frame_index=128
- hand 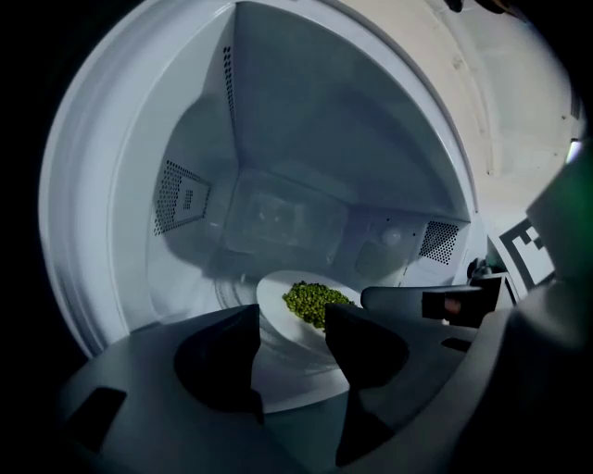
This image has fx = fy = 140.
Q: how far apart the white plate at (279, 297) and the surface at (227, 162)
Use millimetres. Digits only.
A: 185
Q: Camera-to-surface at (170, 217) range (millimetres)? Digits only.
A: 96
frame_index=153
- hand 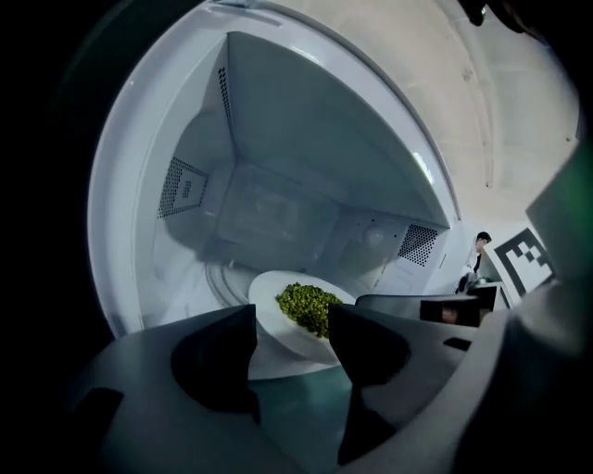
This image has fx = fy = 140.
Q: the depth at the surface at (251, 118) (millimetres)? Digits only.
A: 99
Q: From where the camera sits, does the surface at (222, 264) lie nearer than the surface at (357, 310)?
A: no
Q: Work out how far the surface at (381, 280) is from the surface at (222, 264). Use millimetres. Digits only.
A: 259
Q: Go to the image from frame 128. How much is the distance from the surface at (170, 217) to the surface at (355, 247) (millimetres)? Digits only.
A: 328
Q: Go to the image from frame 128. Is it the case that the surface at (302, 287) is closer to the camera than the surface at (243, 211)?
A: yes
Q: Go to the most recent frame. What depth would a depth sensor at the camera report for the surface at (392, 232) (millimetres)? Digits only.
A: 221
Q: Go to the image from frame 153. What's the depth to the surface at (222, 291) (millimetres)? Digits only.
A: 131
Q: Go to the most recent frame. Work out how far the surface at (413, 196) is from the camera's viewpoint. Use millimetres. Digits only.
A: 129
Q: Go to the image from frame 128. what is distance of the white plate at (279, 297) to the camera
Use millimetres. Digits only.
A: 143
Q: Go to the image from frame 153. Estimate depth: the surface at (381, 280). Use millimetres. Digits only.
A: 216
